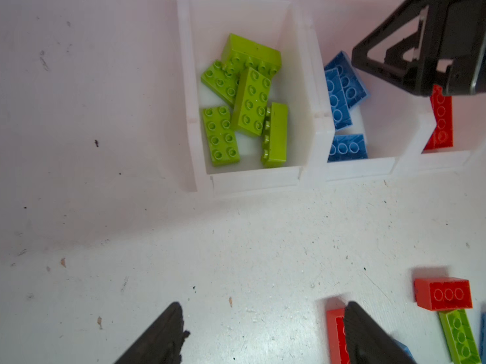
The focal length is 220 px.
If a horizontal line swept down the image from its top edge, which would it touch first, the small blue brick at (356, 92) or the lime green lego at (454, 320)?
the small blue brick
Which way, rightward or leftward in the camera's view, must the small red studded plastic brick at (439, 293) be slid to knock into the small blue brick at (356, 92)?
leftward
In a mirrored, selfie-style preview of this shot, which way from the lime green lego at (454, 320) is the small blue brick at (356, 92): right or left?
right
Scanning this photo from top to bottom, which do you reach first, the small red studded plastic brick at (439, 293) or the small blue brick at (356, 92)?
the small blue brick
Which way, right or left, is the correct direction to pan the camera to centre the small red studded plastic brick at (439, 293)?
right
